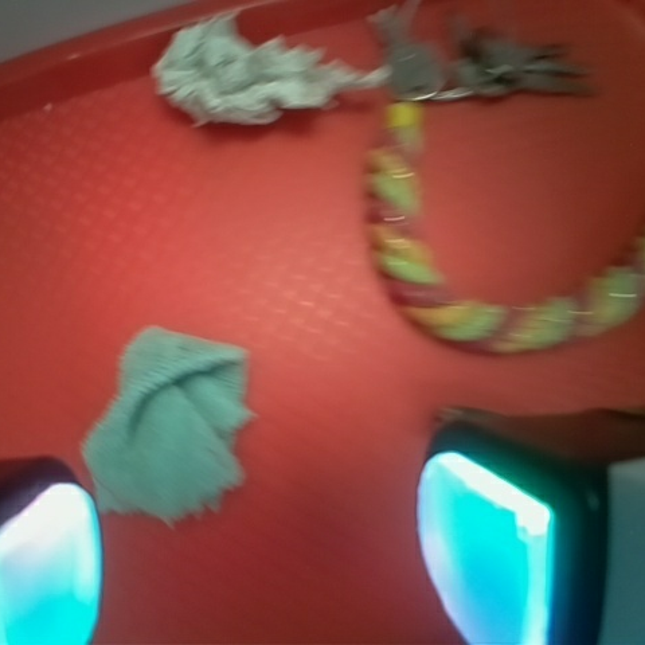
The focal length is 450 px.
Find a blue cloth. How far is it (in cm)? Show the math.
Location: (172, 425)
Edge pixels: (151, 515), (189, 336)
Size in pixels = √((189 − 151)² + (515 − 336)²) = 183 px
Physical size ≈ 6.4 cm
Depth = focal length × physical size / size in pixels = 450 × 6.4 / 183 = 15.7 cm
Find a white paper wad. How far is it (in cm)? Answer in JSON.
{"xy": [241, 75], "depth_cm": 16.2}
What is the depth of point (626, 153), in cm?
18.0
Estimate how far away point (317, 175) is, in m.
0.184
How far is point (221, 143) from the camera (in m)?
0.186
